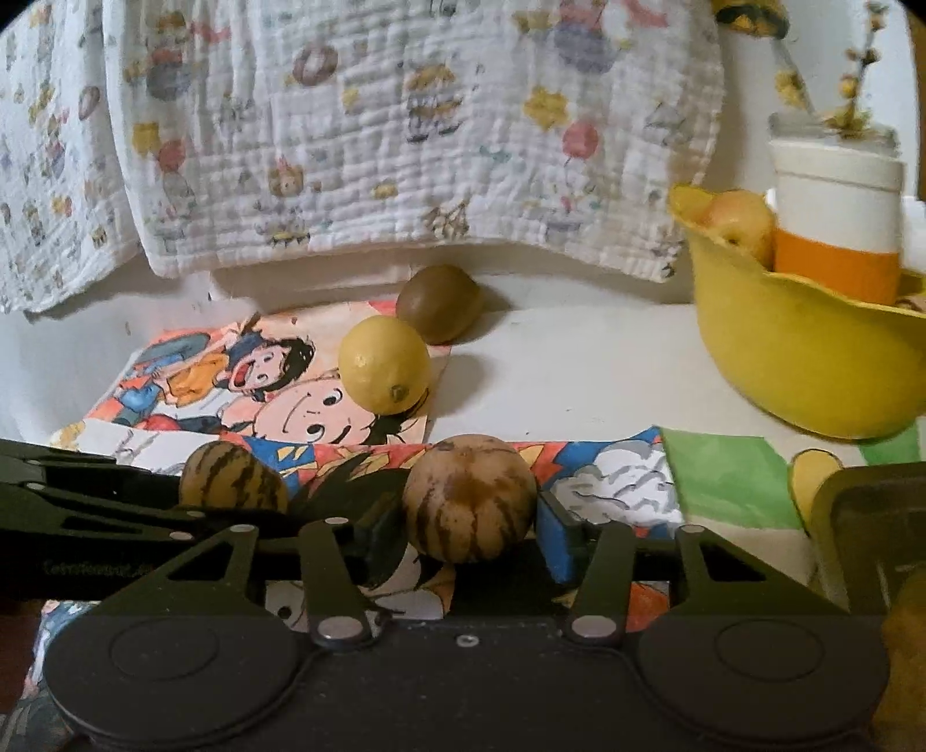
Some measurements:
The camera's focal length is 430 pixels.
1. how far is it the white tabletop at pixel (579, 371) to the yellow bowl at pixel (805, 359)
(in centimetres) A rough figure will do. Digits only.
14
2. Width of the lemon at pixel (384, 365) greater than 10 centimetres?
Nope
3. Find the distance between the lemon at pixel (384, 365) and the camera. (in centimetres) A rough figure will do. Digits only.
23
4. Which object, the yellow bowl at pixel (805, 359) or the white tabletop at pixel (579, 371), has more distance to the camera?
white tabletop
